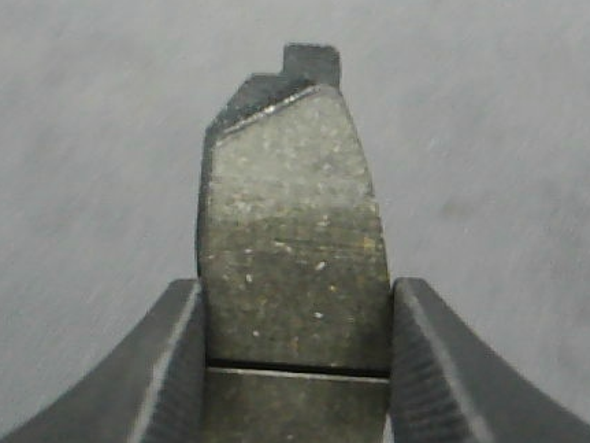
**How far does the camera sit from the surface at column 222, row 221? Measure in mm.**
124 millimetres

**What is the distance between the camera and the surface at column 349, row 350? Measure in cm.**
12.1 centimetres

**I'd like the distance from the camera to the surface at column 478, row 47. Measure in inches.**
15.8 inches

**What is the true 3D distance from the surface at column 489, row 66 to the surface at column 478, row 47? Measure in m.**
0.016 metres

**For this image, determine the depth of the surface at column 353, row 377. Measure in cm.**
12.1 centimetres

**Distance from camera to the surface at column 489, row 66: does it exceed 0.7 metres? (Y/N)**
N

